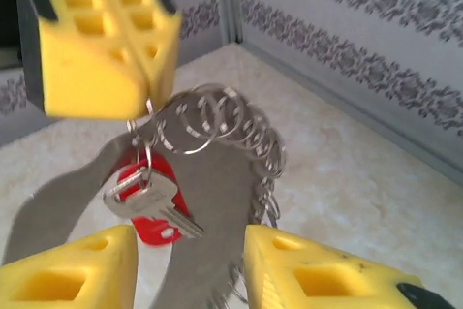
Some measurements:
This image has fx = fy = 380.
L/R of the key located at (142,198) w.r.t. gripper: Left.
